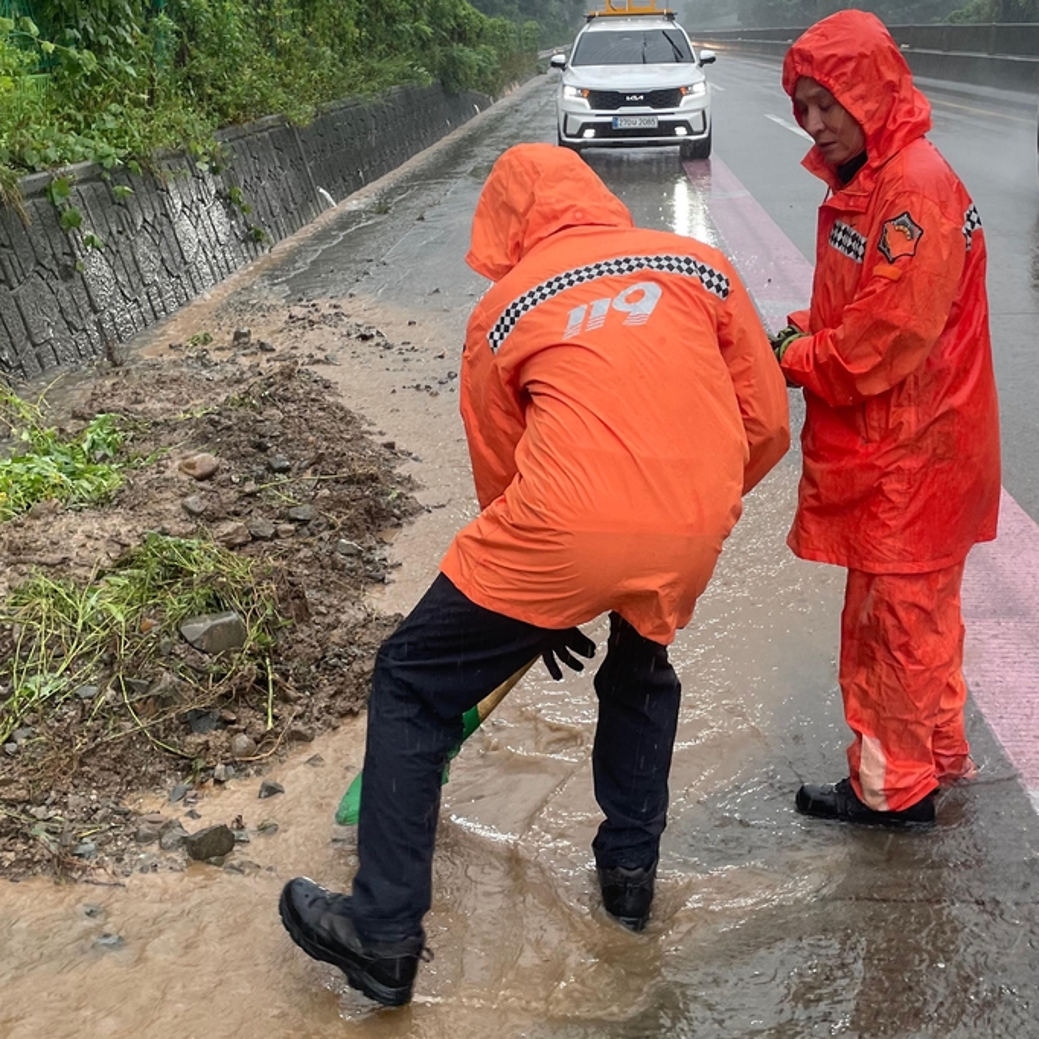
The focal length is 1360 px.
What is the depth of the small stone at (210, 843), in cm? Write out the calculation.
Endpoints: (184, 842), (236, 842)
Real size ≈ 12.5 cm
Apparent size = 236 - 184 = 52 px
Distance from the camera = focal length * real size / apparent size = 1360 * 12.5 / 52 = 326.9 cm
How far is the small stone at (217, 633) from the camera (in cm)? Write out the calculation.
Endpoints: (181, 635), (246, 626)
Real size ≈ 18.8 cm
Apparent size = sqrt((246 - 181)^2 + (635 - 626)^2) = 66 px
Distance from the camera = focal length * real size / apparent size = 1360 * 18.8 / 66 = 387.4 cm
